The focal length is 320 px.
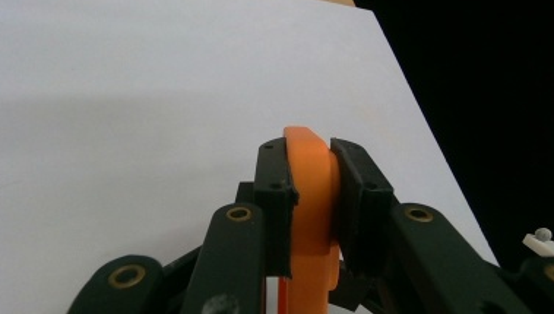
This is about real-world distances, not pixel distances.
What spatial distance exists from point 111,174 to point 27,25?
0.103m

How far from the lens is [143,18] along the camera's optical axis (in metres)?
0.239

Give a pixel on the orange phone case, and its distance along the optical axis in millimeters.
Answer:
[310, 206], 92 millimeters

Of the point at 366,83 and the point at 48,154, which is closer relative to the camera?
the point at 48,154

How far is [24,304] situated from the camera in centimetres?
14.4

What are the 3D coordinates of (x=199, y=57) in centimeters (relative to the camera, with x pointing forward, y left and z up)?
(25.5, 6.2, 8.0)

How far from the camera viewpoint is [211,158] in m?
0.229

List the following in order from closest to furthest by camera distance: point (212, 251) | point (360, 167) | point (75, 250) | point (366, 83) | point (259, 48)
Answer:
point (212, 251), point (360, 167), point (75, 250), point (259, 48), point (366, 83)

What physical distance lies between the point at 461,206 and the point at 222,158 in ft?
1.120

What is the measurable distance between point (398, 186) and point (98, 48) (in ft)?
1.008

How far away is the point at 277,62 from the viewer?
309 mm

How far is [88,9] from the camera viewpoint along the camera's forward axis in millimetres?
215

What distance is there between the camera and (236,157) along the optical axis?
241 mm

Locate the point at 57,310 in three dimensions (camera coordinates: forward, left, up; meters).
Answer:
(0.150, 0.106, -0.074)

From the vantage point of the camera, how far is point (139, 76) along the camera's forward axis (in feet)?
0.720

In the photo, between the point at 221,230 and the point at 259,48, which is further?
the point at 259,48

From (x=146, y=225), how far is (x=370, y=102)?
0.290m

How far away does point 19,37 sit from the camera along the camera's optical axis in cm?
18.5
